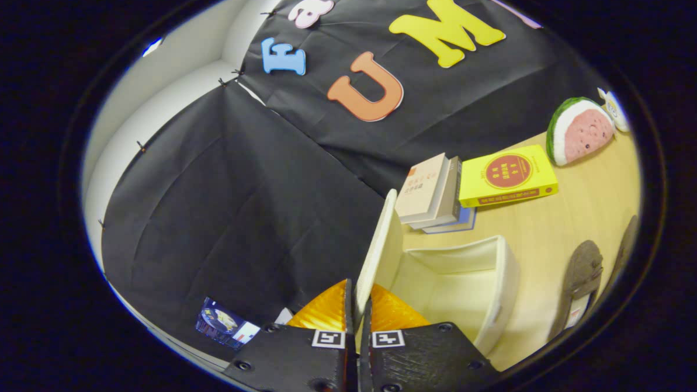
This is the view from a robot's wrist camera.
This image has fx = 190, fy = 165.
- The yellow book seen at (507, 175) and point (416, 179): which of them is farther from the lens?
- point (416, 179)
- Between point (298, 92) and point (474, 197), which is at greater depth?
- point (298, 92)
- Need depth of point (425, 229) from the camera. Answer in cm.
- approx. 55.2 cm
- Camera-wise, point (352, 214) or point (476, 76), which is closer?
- point (476, 76)
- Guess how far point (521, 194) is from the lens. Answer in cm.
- approx. 31.3 cm
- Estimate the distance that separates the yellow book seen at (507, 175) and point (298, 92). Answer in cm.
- approx. 106.6 cm
